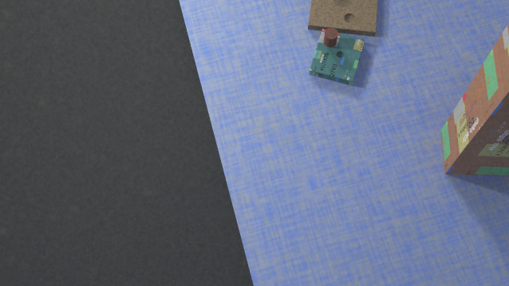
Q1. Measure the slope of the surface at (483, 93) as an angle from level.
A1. 90 degrees

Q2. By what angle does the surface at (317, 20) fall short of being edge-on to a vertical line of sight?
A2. 90 degrees

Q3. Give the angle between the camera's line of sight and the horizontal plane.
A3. 68 degrees

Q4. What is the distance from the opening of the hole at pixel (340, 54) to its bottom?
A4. 0.4cm

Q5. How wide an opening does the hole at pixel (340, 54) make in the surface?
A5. 1.0cm

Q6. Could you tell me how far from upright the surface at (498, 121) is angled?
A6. 0 degrees

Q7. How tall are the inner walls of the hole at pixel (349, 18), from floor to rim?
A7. 0.4cm

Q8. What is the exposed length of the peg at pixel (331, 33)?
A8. 2.0cm

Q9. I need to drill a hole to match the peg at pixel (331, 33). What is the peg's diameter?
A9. 1.6cm

